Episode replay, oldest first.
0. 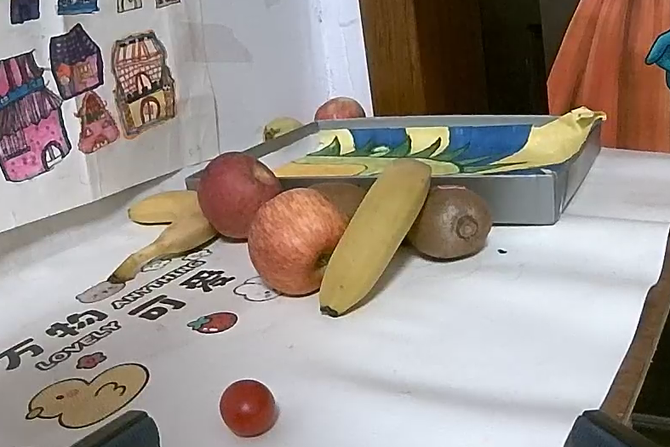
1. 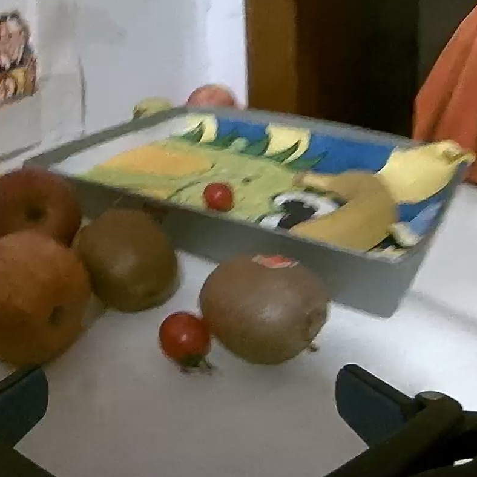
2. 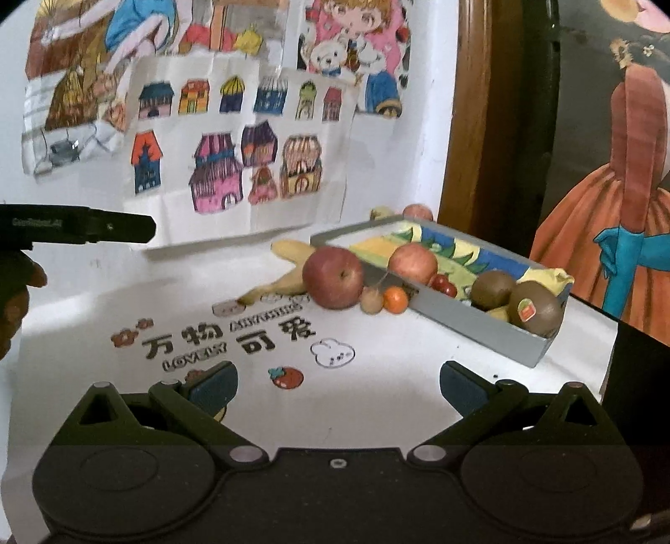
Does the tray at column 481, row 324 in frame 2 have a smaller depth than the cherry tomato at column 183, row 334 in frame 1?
No.
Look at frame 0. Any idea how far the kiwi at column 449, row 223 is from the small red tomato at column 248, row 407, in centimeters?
About 19.8 cm.
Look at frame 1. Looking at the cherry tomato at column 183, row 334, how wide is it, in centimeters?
About 2.6 cm.
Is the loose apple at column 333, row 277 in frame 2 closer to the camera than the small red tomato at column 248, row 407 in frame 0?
No.
